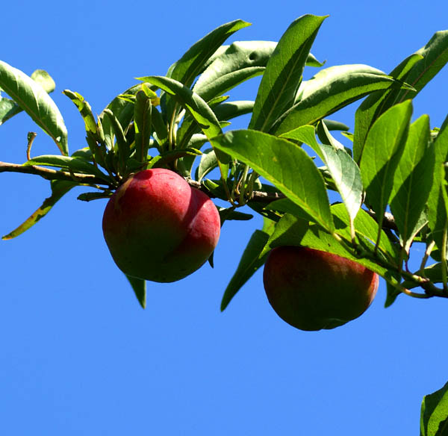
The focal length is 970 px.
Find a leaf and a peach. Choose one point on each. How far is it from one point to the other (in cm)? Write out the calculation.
Leaf: at (317, 242), depth ≈ 50.8 cm
Peach: at (160, 226), depth ≈ 49.0 cm
Gap in the image plane ≈ 8.2 cm
Depth gap = 50.8 - 49.0 = 1.8 cm
Distance = √(gap in the image plane² + depth gap²) = √(8.2² + 1.8²) = 8.4 cm
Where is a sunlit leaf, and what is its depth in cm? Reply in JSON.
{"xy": [281, 169], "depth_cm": 42.8}
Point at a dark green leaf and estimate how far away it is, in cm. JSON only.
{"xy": [384, 155], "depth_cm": 43.9}
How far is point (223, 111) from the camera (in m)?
0.57
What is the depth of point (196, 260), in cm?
50.9
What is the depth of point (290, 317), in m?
0.57
